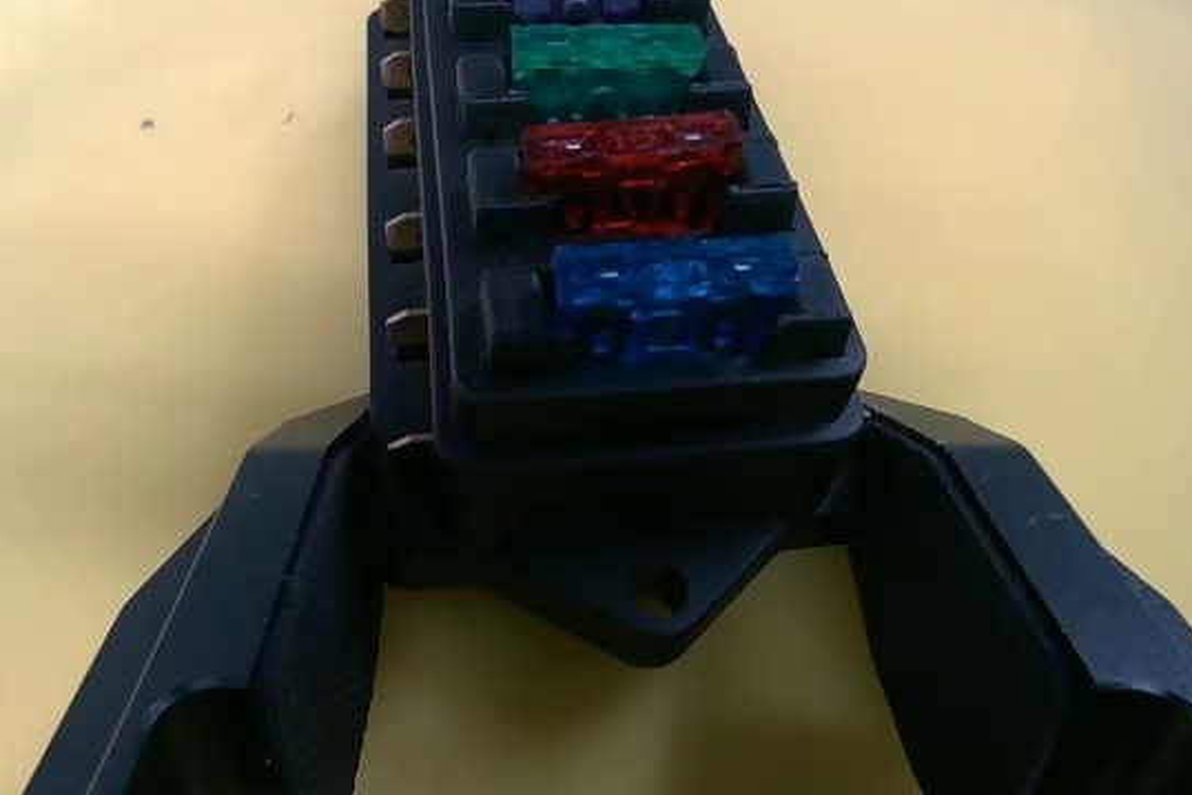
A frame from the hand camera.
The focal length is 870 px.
Which has less clearance from the photo's top edge, the red fuse at (621,176) or the blue fuse at (641,302)? The red fuse.
Suppose the gripper picks items starting from the bottom of the frame and working up. Which of the blue fuse at (641,302) or the red fuse at (621,176) does it pick second? The red fuse.
